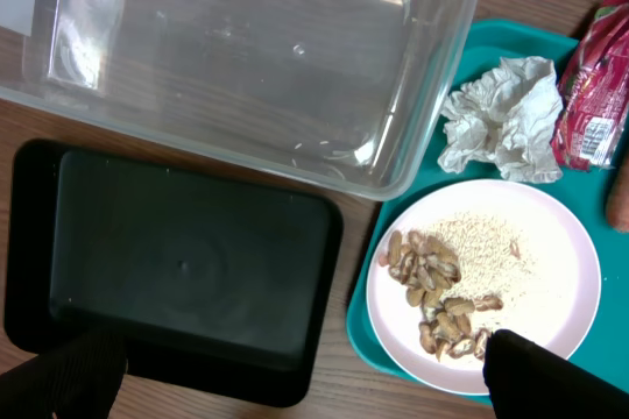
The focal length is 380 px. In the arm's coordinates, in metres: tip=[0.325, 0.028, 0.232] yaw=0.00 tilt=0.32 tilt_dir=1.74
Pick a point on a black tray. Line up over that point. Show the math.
Black tray: at (174, 256)
Spot straight below the gripper: (320, 212)
Gap right in the picture ≈ -0.133 m
Gap up in the picture ≈ -0.044 m
Picture right, in the arm's axes = (cos(yaw), sin(yaw)) = (cos(0.00), sin(0.00)) = (1.000, 0.000)
Picture up, in the arm's axes = (-sin(yaw), cos(yaw)) = (0.000, 1.000)
Move = gap right × picture right + gap up × picture up = -0.133 × (1.000, 0.000) + (-0.044) × (0.000, 1.000) = (-0.133, -0.044) m
Target = tip + move = (0.325, 0.028) + (-0.133, -0.044) = (0.192, -0.016) m
Distance to move = √((-0.133)² + (-0.044)²) = 0.140 m
Lined up before the move (within 0.02 m)? 0.140 ≥ 0.02, so no
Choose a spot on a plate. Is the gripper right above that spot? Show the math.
Plate: at (534, 211)
Spot straight below the gripper: (320, 212)
Gap right in the picture ≈ 0.173 m
Gap up in the picture ≈ 0.008 m
Picture right, in the arm's axes = (cos(yaw), sin(yaw)) = (cos(0.00), sin(0.00)) = (1.000, 0.000)
Picture up, in the arm's axes = (-sin(yaw), cos(yaw)) = (0.000, 1.000)
Move = gap right × picture right + gap up × picture up = 0.173 × (1.000, 0.000) + 0.008 × (0.000, 1.000) = (0.173, 0.008) m
Target = tip + move = (0.325, 0.028) + (0.173, 0.008) = (0.498, 0.036) m
Distance to move = √(0.173² + 0.008²) = 0.173 m
Lined up (within 0.02 m)? 0.173 ≥ 0.02, so no
